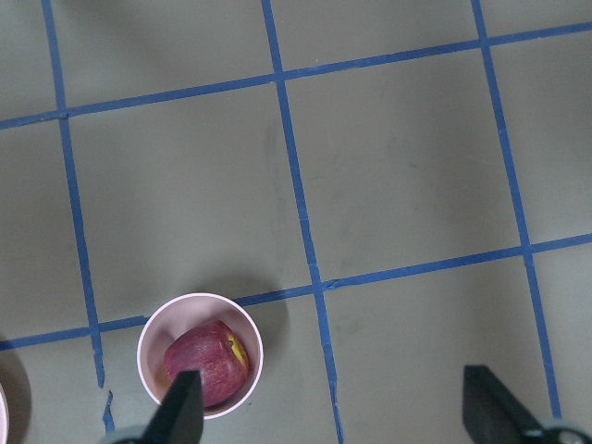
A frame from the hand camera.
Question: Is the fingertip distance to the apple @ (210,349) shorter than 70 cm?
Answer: Yes.

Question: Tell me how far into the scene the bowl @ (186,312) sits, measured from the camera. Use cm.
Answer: ~44.6 cm.

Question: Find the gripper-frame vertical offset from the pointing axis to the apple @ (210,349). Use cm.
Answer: Down: 8.6 cm.

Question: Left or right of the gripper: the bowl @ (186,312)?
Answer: Left.

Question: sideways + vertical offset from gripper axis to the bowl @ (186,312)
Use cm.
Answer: Left: 13.0 cm, down: 6.4 cm.

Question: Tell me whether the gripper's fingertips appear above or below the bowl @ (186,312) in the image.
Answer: Below.

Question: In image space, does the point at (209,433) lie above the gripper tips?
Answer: No.

